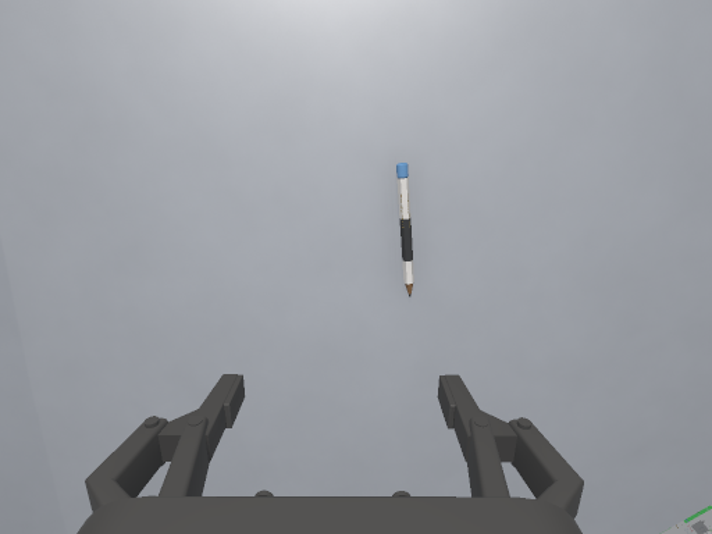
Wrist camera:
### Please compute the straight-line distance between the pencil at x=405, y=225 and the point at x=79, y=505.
15.6 inches

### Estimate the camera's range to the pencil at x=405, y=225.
11.3 inches

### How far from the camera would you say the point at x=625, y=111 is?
10.7 inches

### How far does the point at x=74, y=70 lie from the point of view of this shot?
10.1 inches

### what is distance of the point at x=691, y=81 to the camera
10.5 inches

